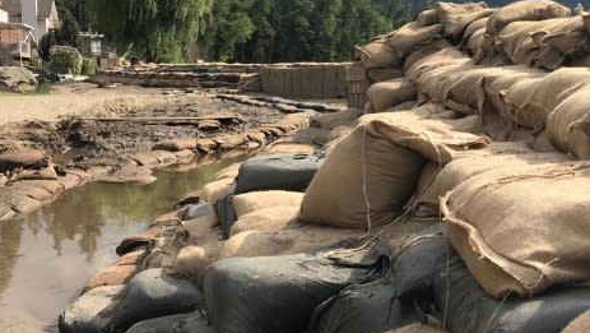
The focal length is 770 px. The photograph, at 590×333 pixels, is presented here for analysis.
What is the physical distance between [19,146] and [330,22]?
41.4m

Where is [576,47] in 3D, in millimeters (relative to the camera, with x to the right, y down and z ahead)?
(1636, -688, 4564)

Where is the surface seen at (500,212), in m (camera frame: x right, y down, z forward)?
(0.60, 0.13, 2.27)

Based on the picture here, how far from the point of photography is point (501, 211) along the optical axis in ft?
7.43

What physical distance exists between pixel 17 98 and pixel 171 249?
1371cm

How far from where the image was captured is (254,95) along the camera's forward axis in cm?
2118

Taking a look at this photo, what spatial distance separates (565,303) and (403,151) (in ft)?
5.28

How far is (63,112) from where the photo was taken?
50.6 feet

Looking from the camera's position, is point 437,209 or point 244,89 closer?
point 437,209

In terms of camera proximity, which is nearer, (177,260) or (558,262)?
(558,262)

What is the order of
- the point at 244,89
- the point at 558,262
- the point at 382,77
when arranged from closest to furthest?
the point at 558,262
the point at 382,77
the point at 244,89

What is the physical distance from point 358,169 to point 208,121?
1170cm

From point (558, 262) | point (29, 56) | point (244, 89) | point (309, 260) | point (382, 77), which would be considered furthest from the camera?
point (29, 56)

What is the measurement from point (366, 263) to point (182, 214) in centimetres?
357

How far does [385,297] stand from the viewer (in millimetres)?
2612

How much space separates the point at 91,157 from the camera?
10915 millimetres

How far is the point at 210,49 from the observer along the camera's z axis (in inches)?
1825

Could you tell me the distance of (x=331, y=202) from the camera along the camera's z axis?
11.8ft

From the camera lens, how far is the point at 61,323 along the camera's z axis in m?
4.48

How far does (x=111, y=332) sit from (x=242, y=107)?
1419 cm

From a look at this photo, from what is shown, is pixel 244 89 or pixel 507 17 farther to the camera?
pixel 244 89

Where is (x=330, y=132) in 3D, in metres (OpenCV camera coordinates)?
(0.41, -0.40, 8.98)

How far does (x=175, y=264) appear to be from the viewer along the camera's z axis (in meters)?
4.38
